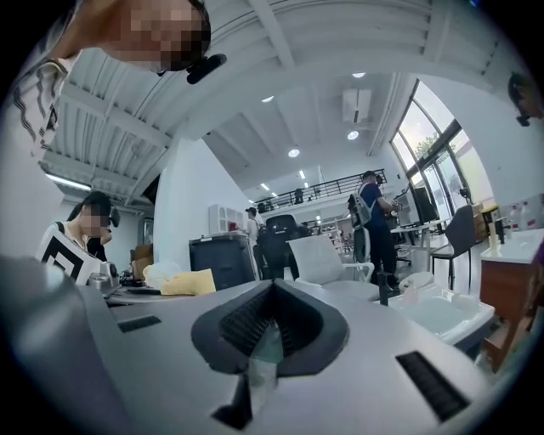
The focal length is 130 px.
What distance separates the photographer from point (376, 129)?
11.140 feet

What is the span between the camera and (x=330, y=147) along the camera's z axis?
16.904 feet

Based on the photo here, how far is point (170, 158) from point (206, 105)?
75.9 cm

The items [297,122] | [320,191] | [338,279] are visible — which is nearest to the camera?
[338,279]

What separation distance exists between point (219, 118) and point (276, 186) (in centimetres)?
535.2

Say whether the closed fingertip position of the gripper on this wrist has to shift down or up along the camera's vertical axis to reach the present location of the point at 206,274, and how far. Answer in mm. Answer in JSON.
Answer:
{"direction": "down", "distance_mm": 31}

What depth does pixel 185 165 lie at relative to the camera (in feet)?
4.143

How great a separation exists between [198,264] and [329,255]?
4.094ft

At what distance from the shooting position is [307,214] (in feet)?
18.475

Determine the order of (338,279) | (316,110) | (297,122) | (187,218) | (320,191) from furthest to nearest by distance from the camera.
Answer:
(320,191) > (297,122) > (316,110) > (187,218) > (338,279)

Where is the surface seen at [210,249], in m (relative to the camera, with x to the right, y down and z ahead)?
(-0.599, 0.314, 1.150)

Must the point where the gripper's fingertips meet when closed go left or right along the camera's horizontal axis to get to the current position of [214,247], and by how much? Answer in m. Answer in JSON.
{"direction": "left", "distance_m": 0.546}

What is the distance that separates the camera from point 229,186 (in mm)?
3396

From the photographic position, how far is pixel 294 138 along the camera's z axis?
16.349ft

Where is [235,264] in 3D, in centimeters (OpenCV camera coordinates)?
(-34.8, 44.3, 112.6)

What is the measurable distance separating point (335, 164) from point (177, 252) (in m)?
6.146

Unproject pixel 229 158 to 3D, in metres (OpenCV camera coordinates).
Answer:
(-1.962, -2.682, 5.460)

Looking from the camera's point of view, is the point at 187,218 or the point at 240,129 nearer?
the point at 187,218

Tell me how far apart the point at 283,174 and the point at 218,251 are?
17.661 feet

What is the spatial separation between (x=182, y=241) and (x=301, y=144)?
5.944 metres

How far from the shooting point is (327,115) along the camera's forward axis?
3.907 m

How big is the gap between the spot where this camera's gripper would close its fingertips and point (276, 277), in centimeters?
122.5

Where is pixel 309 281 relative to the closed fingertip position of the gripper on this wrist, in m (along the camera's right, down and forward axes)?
(0.294, 0.450, 0.810)

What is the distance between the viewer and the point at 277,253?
47.69 inches

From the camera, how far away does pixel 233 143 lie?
483.0 cm

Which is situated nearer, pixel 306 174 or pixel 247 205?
pixel 247 205
